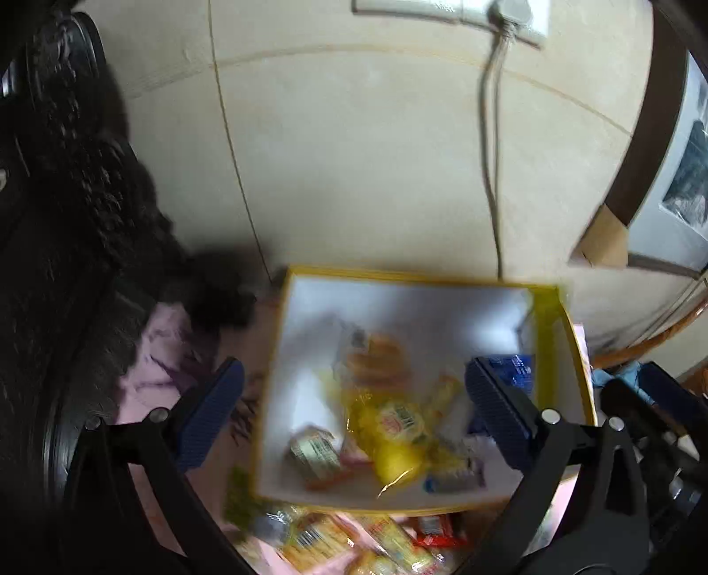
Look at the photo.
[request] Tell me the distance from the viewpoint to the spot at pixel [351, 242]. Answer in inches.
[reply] 13.3 inches.
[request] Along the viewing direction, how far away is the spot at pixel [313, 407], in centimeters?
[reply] 29.5 centimeters.
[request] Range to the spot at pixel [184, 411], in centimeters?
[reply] 6.6 centimeters.
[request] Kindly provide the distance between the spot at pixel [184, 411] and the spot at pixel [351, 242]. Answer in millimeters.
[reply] 291 millimeters.
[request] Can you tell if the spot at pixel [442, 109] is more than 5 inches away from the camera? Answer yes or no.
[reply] Yes.
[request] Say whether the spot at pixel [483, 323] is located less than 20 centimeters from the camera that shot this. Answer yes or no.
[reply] No.
